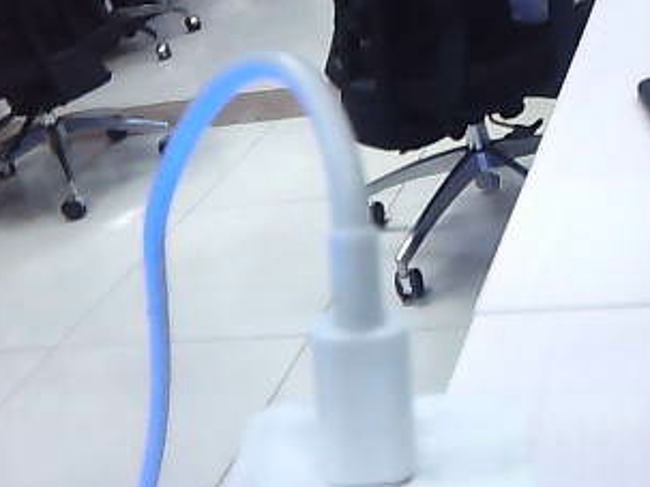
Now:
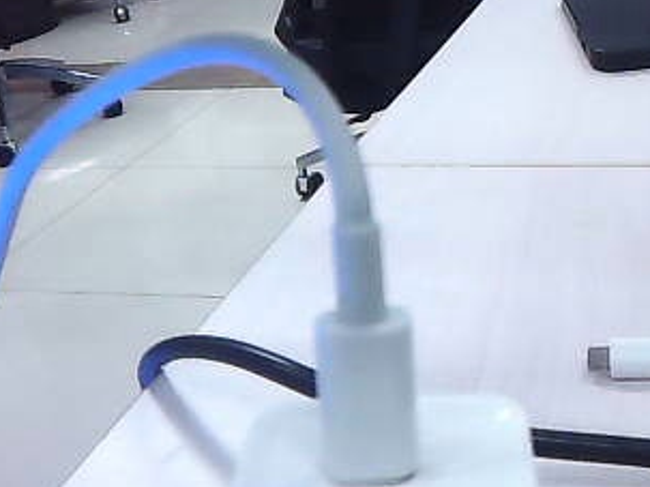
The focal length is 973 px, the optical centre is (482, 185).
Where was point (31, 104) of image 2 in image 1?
[88, 153]
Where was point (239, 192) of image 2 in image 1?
[303, 227]
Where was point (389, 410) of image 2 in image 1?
moved
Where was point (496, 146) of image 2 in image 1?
[616, 283]
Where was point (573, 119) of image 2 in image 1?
out of view
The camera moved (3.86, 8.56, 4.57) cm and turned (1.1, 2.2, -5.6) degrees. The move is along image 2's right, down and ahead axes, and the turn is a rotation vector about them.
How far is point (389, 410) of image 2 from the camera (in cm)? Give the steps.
Same point in image 1: it moved, so can't triangulate
Estimated depth ~ 10.0 cm
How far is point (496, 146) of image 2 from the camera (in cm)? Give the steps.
Same point in image 1: (616, 283)
Lens distortion: small
Corrected for the turn = (616, 283) rotated by (-1.1, -2.2, 5.6) degrees = (567, 312)
Disparity in y = 312 - 146 = 166 px
Pixels from centre = 312 - 185 = 127 px
Depth = (focal length * move down - pixels from centre * move ahead) / disparity = (973 * 8.56 - 127 * 4.57) / 166 = (8328.88 - 580.39) / 166 = 7748.49 / 166 = 46.7 cm
